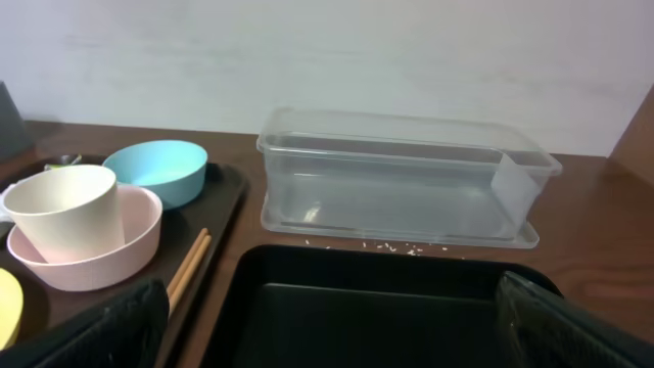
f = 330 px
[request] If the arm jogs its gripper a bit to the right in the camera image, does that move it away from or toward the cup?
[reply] Away from.
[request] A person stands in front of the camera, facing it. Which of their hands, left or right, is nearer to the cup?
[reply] Right.
